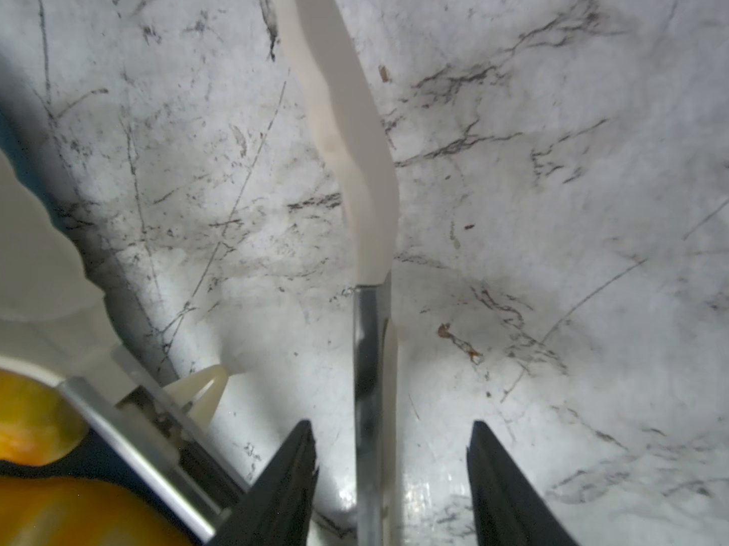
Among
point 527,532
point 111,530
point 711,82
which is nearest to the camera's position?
point 527,532

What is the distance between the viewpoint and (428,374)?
0.124m

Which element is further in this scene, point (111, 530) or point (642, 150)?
point (111, 530)

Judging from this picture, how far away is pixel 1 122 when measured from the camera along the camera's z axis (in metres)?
0.140

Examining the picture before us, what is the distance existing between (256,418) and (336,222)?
3.06 inches

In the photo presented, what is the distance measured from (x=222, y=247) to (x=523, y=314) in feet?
0.374

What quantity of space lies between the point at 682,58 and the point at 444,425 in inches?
5.56

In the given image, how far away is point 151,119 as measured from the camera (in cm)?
13.5

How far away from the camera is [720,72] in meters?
0.095

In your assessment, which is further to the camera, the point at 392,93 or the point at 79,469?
the point at 79,469

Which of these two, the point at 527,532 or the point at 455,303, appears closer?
the point at 527,532

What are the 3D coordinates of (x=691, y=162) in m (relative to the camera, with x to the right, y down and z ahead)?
(0.107, -0.034, 0.099)

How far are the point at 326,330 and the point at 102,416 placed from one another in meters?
0.068

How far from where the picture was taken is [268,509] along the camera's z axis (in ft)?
0.226

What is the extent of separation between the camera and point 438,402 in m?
0.124

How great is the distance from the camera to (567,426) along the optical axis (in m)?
0.116

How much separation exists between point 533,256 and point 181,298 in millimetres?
133

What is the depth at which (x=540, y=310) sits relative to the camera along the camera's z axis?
0.114 meters

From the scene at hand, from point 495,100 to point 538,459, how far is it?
12.0 centimetres

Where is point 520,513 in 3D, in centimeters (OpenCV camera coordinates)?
(3.1, 4.4, 6.6)

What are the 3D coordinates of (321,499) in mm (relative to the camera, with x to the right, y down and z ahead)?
(-16, 81, 137)

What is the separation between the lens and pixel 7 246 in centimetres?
10.7

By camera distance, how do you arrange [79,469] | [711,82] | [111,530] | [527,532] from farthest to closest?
[79,469] > [111,530] > [711,82] > [527,532]
